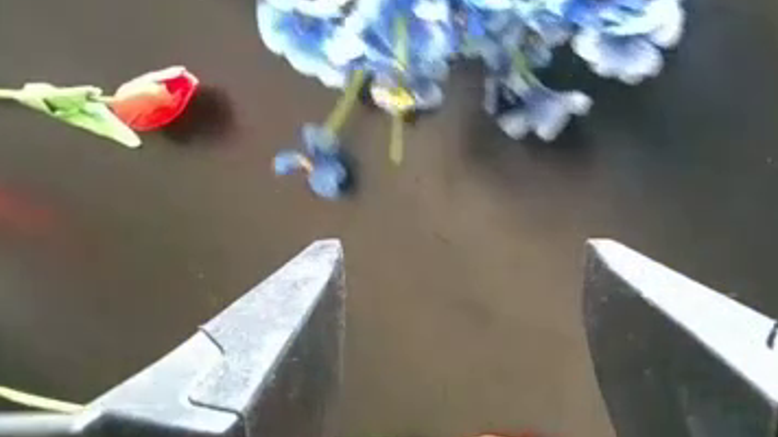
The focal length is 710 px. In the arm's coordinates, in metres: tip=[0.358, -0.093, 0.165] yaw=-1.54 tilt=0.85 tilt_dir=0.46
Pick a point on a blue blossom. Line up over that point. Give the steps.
Blue blossom: pixel (317, 160)
Going straight down, the gripper lands at: (647, 367)
Error right in the image ~ -0.139 m
Error up in the image ~ 0.099 m
Image right, in the arm's axes = (cos(yaw), sin(yaw)) = (cos(-1.54), sin(-1.54)) = (0.031, -1.000)
Image up, in the arm's axes = (-sin(yaw), cos(yaw)) = (1.000, 0.031)
Move = error right * image right + error up * image up = -0.139 * (0.031, -1.000) + 0.099 * (1.000, 0.031) = (0.095, 0.142) m
Target = tip + move = (0.358, -0.093) + (0.095, 0.142) = (0.453, 0.049) m
Distance to move = sqrt(0.095**2 + 0.142**2) = 0.171 m
Lined up to begin with (within 0.02 m)? 0.171 >= 0.02, so no
